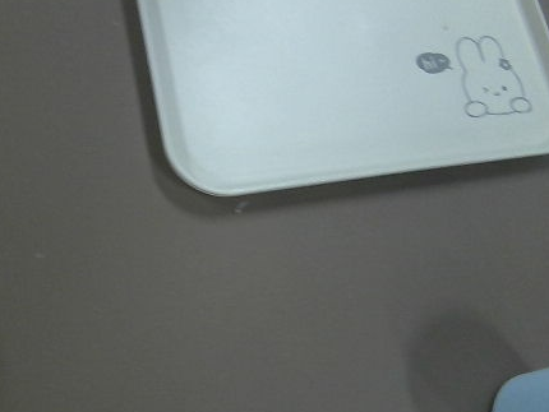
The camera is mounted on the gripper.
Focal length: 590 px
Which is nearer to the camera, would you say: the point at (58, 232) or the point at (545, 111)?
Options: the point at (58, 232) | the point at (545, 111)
the point at (58, 232)
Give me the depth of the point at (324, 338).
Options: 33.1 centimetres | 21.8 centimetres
33.1 centimetres
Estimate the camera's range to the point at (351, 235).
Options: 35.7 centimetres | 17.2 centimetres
35.7 centimetres
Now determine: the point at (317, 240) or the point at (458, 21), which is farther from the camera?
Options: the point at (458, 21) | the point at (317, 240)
the point at (458, 21)
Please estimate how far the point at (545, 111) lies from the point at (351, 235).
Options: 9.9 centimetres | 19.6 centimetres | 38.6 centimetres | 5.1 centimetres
19.6 centimetres
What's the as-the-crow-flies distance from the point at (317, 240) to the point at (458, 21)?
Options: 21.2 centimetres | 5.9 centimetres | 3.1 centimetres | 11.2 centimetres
21.2 centimetres
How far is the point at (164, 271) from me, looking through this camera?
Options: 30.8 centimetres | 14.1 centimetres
30.8 centimetres
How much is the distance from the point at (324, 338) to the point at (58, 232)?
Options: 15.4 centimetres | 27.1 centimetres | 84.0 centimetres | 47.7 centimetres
15.4 centimetres
